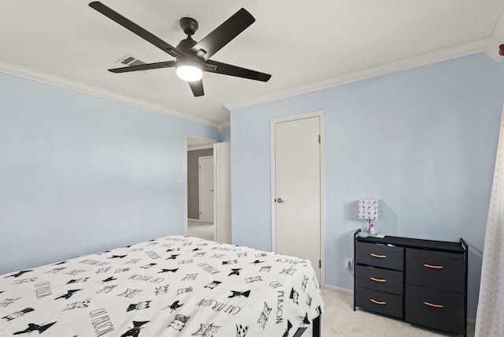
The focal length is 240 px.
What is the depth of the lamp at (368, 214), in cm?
247.3
